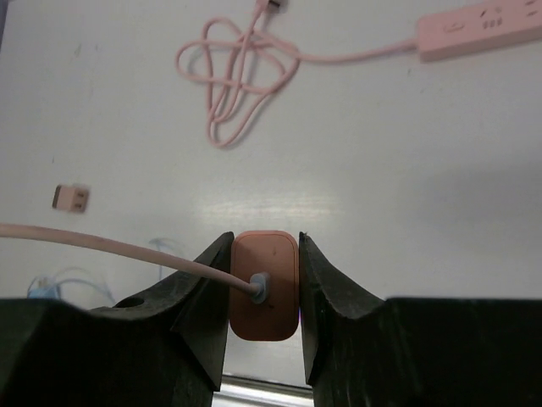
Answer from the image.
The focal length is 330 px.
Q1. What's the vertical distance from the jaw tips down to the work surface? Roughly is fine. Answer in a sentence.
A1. The drop is 26 cm.

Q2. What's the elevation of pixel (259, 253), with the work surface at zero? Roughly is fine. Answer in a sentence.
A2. It's 28 cm up.

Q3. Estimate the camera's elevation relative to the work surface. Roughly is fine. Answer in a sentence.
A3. The camera is at 40 cm.

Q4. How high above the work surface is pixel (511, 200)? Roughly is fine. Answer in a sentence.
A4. Its height is 0 cm.

